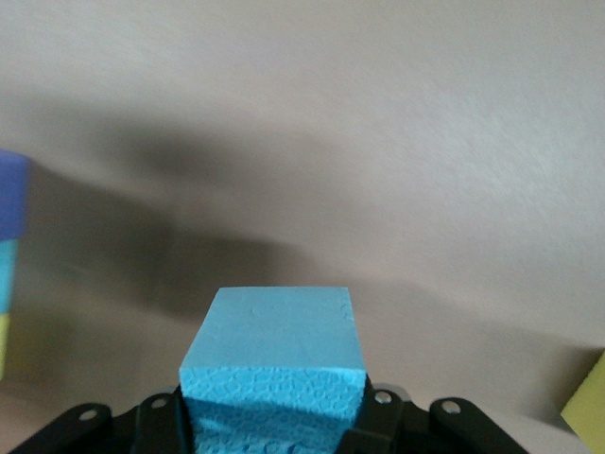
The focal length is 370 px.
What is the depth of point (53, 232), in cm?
25.9
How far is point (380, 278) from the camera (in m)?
0.247
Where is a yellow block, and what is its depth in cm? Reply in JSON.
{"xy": [582, 411], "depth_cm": 24.1}
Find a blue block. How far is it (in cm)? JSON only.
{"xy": [271, 371], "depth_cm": 11.0}
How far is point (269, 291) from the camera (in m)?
0.161
